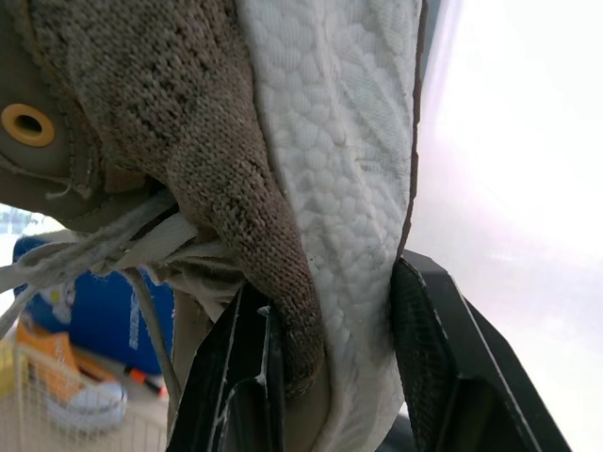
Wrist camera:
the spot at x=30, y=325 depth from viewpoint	64.8 centimeters.
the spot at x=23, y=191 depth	8.3 centimeters.
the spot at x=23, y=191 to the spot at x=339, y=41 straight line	7.8 centimeters.
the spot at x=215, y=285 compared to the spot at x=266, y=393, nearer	The spot at x=266, y=393.
